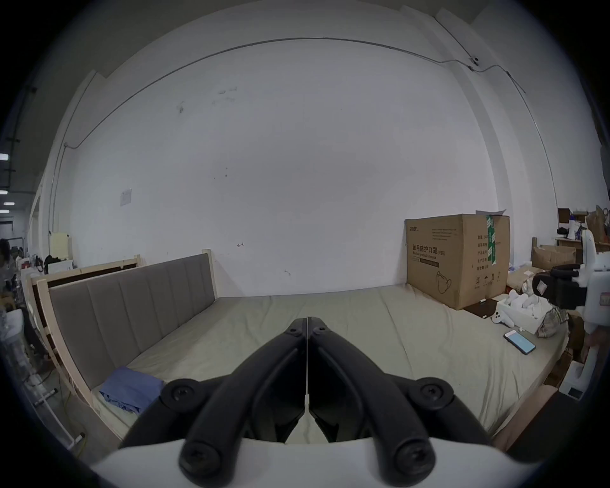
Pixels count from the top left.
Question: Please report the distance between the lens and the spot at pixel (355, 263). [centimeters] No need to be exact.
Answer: The camera is 130 cm from the spot at pixel (355, 263).

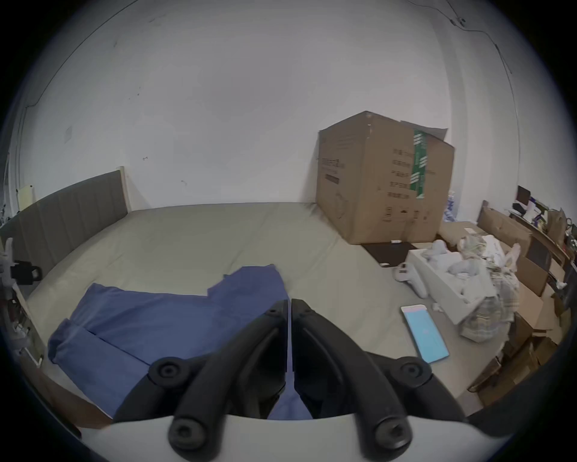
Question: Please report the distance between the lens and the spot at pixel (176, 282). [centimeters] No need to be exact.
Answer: The camera is 39 cm from the spot at pixel (176, 282).

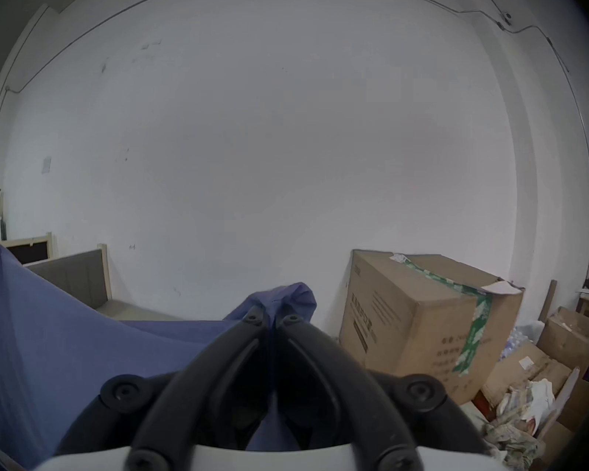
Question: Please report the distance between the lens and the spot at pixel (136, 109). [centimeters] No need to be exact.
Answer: The camera is 92 cm from the spot at pixel (136, 109).

